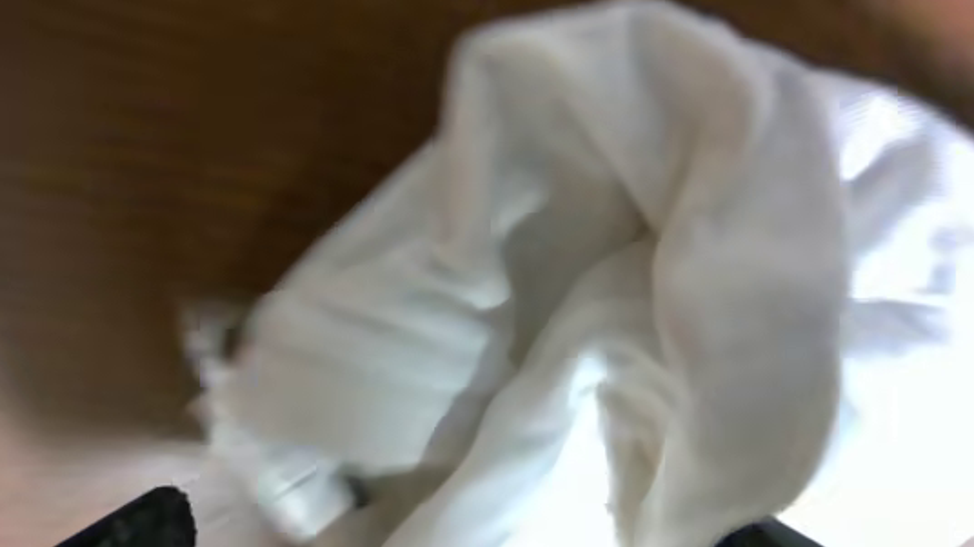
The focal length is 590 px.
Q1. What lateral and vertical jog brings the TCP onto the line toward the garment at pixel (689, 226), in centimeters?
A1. About 3.4cm right and 4.8cm up.

